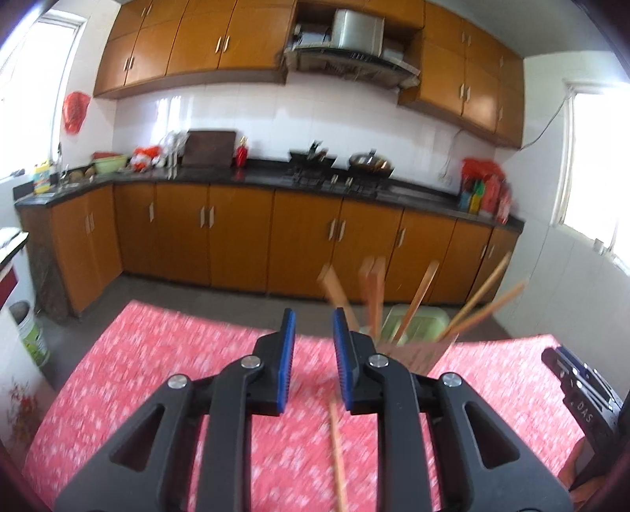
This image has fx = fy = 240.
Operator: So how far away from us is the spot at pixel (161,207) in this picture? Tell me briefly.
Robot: It's roughly 1.22 m from the lens.
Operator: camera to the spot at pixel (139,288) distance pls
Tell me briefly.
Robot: Maybe 1.35 m.
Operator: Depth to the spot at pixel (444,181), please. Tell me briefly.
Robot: It's about 1.79 m away.
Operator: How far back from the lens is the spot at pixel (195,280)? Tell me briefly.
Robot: It's about 1.45 m away.
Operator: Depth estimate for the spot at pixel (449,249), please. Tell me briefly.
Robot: Somewhere near 1.44 m.
